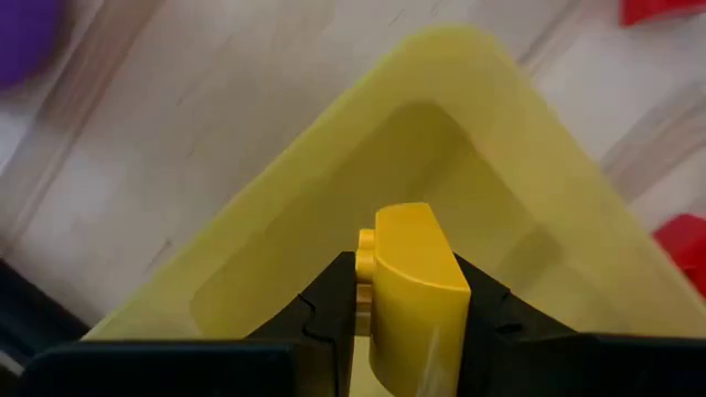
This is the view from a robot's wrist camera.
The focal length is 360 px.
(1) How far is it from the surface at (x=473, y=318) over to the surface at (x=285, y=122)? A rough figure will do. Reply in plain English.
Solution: Measured point to point, the surface at (x=473, y=318) and the surface at (x=285, y=122) are 0.13 meters apart.
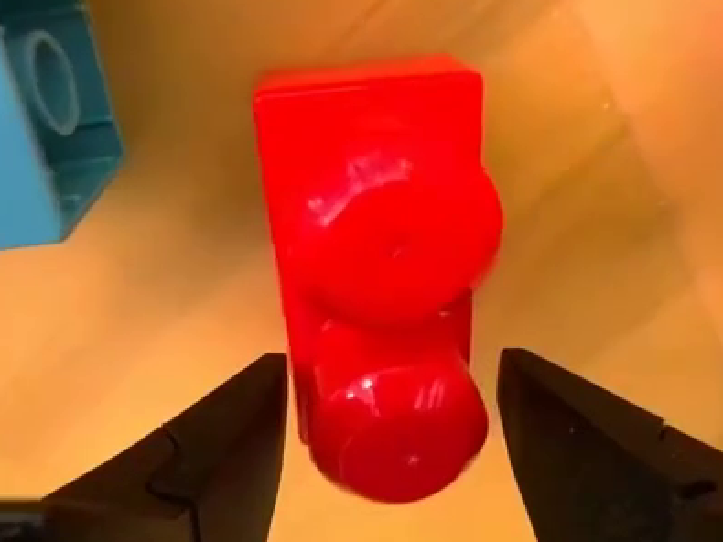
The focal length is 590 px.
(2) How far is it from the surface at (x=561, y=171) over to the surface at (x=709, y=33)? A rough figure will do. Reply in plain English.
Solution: Measured point to point, the surface at (x=561, y=171) and the surface at (x=709, y=33) are 0.03 meters apart.
